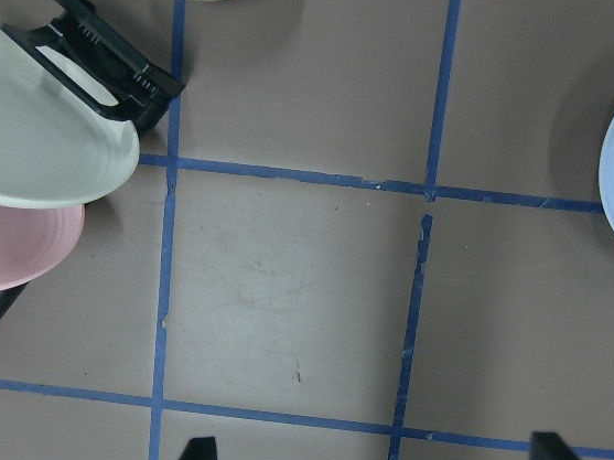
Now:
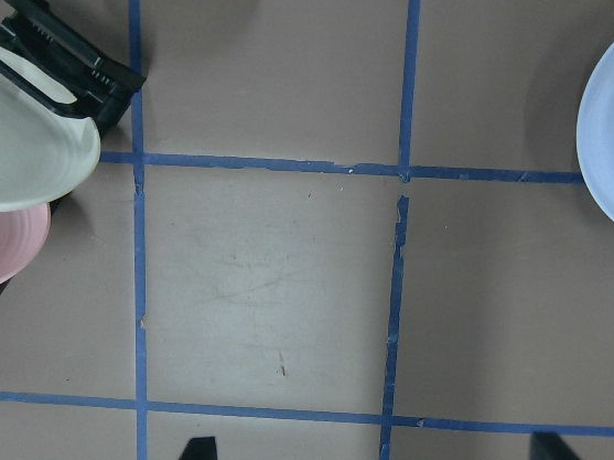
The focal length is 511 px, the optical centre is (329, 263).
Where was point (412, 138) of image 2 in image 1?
[440, 159]
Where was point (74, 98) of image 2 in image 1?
[115, 101]
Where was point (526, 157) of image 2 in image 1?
[548, 184]
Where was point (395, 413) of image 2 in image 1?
[405, 424]
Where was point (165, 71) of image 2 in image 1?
[205, 79]
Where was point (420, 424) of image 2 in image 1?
[429, 437]
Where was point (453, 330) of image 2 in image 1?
[467, 347]
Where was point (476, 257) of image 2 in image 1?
[494, 278]
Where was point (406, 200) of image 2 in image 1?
[430, 218]
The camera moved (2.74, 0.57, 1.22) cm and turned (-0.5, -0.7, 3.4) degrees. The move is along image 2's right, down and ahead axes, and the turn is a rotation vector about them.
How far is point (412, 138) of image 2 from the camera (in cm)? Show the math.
Same point in image 1: (440, 159)
Lens distortion: small
With the camera's turn undone = (440, 159) rotated by (0.5, 0.7, -3.4) degrees = (440, 147)
Parallax in x = 440 - 412 = 28 px
Pixels from centre = 440 - 329 = 111 px
Depth = (focal length × move right - pixels from centre × move ahead) / parallax = (511 × 2.74 - 111 × 1.22) / 28 = (1400.14 - 135.42) / 28 = 1264.72 / 28 = 45.2 cm
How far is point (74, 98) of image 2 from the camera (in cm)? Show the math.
Same point in image 1: (115, 101)
Lens distortion: small
With the camera's turn undone = (115, 101) rotated by (0.5, 0.7, -3.4) degrees = (112, 110)
Parallax in x = 112 - 74 = 38 px
Pixels from centre = 112 - 329 = -217 px
Depth = (focal length × move right - pixels from centre × move ahead) / parallax = (511 × 2.74 - (-217) × 1.22) / 38 = (1400.14 - (-264.74)) / 38 = 1664.88 / 38 = 43.8 cm
